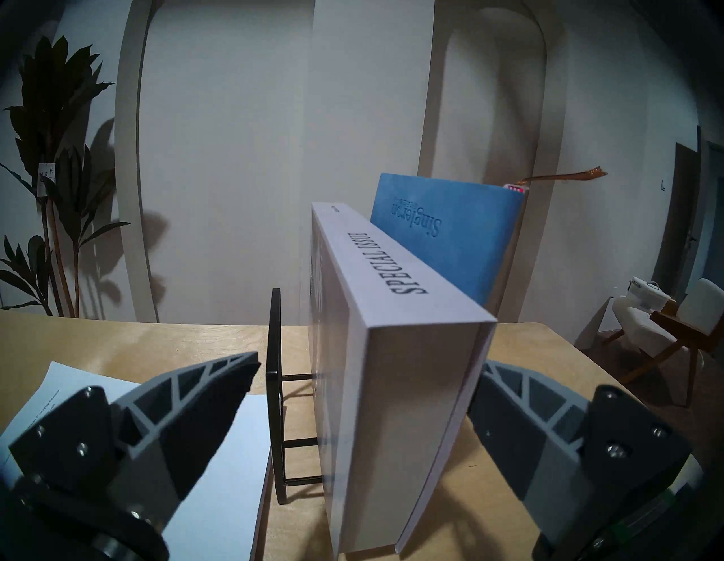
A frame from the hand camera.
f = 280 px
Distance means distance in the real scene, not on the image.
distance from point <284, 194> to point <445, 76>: 38.9 inches
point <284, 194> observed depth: 51.4 inches
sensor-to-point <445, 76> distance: 48.6 inches
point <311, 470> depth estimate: 8.9 inches
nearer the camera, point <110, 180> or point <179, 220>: point <110, 180>
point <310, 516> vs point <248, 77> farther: point <248, 77>
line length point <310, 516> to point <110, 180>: 49.1 inches
